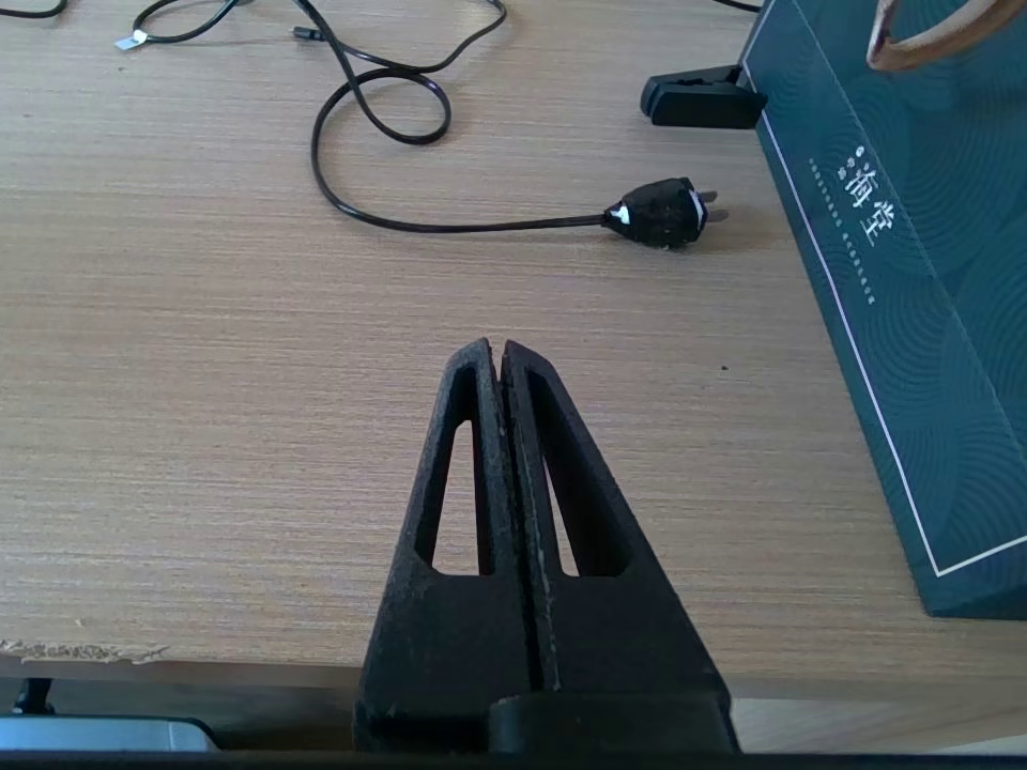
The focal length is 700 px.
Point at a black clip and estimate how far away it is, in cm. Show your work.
Pixel: (700, 99)
Opposite edges: (642, 96), (765, 96)
Span in the image = 765 - 642 = 123 px
Real span ≈ 6.3 cm
Distance = focal length × real span / span in the image = 700 × 6.3 / 123 = 35.9 cm
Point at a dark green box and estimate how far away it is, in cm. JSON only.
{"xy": [947, 162], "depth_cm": 23.9}
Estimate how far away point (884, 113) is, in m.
0.271
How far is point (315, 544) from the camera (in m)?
0.242
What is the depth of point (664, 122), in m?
0.372
